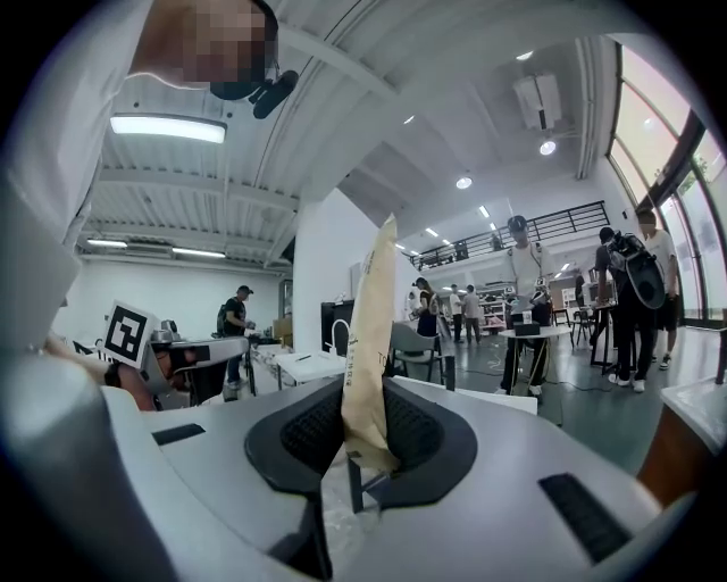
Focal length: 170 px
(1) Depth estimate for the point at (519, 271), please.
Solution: ~1.20m
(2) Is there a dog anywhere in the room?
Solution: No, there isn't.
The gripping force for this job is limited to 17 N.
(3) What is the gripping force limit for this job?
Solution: The gripping force limit is 17 N.
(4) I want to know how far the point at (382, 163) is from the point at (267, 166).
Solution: ~4.38m
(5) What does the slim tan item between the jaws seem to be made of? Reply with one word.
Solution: Paper
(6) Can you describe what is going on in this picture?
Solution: A gripper with dark, textured jaws is holding a slim tan item upright in the foreground. Behind it is a bright, high-ceilinged indoor space where several people stand among tables and equipment. Tall windows line the right side, and a railing runs along an upper level.
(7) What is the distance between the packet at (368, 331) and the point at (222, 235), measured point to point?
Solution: ~4.05m
